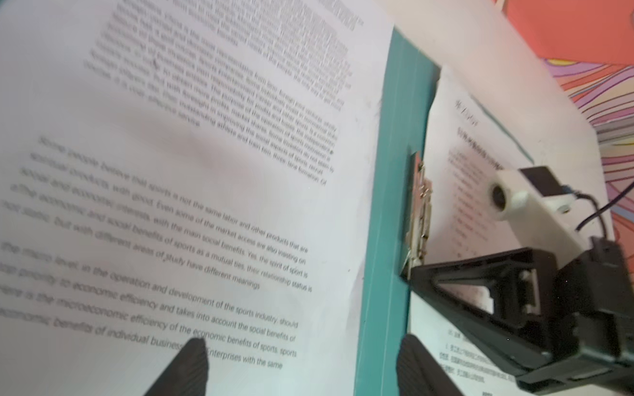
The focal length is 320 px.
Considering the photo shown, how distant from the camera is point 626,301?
18.5 centimetres

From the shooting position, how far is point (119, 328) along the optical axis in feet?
0.43

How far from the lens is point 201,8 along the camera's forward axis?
0.564 feet

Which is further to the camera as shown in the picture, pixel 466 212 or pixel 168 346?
pixel 466 212

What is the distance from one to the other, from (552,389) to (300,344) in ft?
0.56

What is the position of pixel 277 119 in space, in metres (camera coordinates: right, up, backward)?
(-0.025, 0.046, -0.195)

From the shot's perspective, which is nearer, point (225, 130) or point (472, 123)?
point (225, 130)

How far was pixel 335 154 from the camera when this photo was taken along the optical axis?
220 millimetres

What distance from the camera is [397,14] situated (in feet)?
0.98

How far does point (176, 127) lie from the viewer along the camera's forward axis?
0.15 metres

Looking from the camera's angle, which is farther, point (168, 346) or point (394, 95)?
point (394, 95)

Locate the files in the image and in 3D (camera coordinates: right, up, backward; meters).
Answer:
[132, 142], at (-0.085, 0.024, -0.142)

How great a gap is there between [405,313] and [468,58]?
11.57 inches

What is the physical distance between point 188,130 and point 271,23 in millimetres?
93

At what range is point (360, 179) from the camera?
0.763 feet

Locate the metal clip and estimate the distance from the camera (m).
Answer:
[422,216], 0.265 m

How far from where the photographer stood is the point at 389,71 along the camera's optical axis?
0.904 feet

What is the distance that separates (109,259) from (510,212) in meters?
0.28

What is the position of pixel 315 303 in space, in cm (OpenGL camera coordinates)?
(-0.1, -5.6, -19.3)
